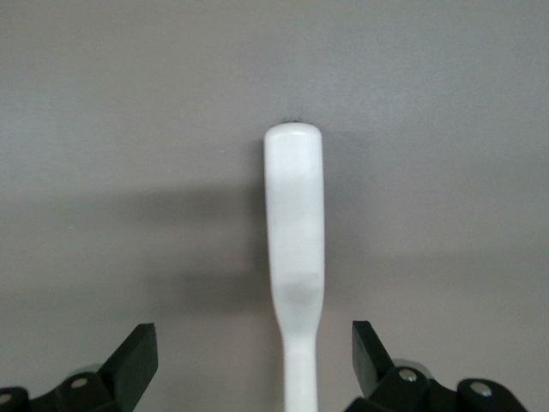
What's the difference between how far the point at (192, 88) is and how far the point at (363, 356) is from the camera?
=> 12.9 centimeters
Now find how far the point at (35, 124) is from the point at (363, 356).
=> 29.5 centimeters
How far into the scene is the point at (318, 274), counting from the camera?
=> 23.3 centimeters
the depth at the point at (300, 40)?
=> 24.9 centimeters
Need depth of the point at (104, 142) from the camera.
=> 26.7 centimeters
